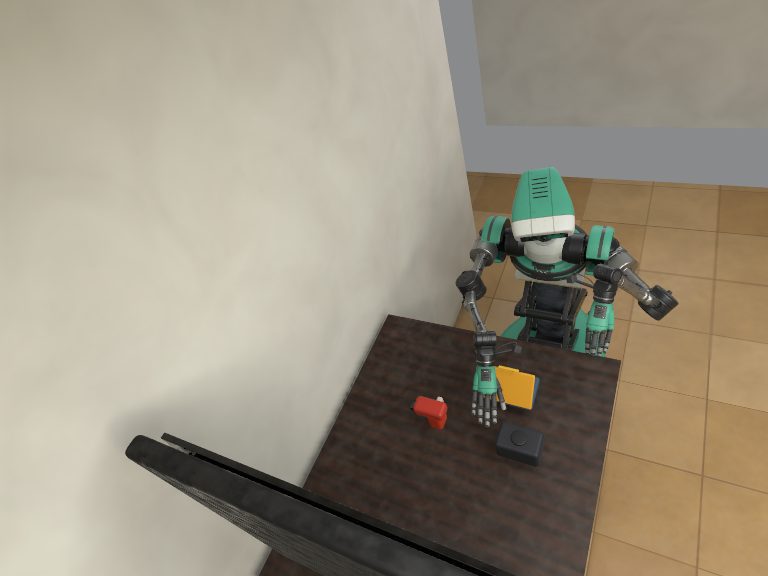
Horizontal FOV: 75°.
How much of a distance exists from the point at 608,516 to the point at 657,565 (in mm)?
249

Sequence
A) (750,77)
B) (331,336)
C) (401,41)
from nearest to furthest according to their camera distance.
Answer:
(331,336)
(401,41)
(750,77)

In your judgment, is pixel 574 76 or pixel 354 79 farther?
pixel 574 76

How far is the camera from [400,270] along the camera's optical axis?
232.5 centimetres

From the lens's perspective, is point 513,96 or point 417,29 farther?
point 513,96

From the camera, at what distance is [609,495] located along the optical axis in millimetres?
2329

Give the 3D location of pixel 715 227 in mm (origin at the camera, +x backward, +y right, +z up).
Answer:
(-3150, 2085, 380)

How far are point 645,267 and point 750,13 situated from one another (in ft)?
5.637

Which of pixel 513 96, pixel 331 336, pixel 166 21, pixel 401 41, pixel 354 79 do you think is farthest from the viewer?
pixel 513 96

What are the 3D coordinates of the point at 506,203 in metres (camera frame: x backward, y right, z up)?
(-3.774, 0.923, 0.637)

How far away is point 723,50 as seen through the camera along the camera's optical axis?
10.917 feet

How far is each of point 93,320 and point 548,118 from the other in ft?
13.211

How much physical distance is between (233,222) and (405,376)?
3.219 feet

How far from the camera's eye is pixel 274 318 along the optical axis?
1549 mm

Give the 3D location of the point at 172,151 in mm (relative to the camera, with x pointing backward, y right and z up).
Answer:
(-1130, -477, 308)

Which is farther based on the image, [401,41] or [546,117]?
[546,117]

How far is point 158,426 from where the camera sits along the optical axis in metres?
1.215

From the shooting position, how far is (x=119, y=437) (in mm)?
1122

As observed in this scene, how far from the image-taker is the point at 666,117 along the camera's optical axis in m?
3.810

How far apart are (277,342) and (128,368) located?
521mm

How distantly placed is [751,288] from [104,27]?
3.240 m

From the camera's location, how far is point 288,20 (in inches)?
55.10

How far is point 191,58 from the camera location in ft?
3.728
